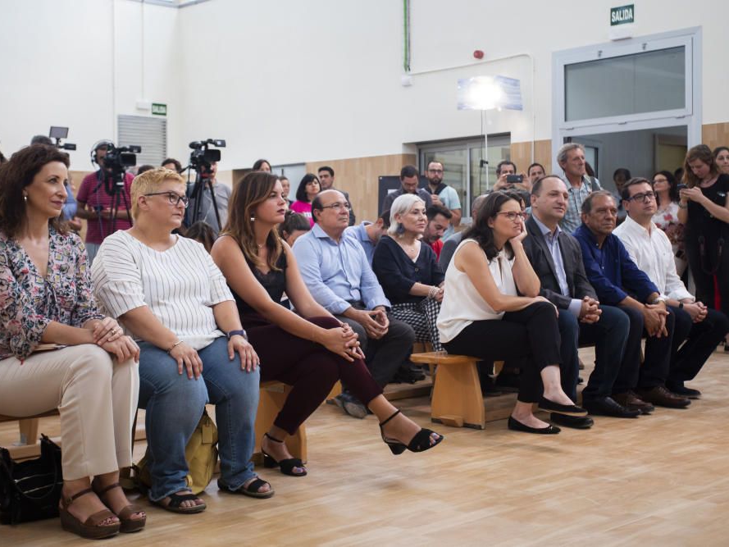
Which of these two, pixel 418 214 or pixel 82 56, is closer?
pixel 418 214

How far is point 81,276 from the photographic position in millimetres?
2718

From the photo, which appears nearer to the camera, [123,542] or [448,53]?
[123,542]

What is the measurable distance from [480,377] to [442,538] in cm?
232

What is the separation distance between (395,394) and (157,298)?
2033 mm

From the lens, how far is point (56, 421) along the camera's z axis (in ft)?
13.6

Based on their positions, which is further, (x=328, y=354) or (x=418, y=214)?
(x=418, y=214)

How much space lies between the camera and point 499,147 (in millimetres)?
8947

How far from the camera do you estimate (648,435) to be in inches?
151

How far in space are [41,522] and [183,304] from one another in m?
0.76

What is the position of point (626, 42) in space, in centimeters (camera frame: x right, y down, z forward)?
(220, -194, 778)

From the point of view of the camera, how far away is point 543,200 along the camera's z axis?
14.0 feet

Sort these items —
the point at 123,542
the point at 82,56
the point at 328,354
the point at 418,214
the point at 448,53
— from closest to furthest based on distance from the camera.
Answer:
the point at 123,542 < the point at 328,354 < the point at 418,214 < the point at 448,53 < the point at 82,56

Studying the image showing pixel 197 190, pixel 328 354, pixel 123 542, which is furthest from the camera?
pixel 197 190

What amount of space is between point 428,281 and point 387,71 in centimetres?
527

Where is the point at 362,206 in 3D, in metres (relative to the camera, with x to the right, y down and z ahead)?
(-0.03, -0.73, 10.00)

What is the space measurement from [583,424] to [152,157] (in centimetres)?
864

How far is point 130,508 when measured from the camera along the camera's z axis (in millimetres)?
2521

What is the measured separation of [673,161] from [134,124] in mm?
6551

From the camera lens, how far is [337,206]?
4.33 meters

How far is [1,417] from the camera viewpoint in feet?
8.42

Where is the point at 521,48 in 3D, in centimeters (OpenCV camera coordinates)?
(144, -206, 850)

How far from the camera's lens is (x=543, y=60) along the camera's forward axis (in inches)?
328
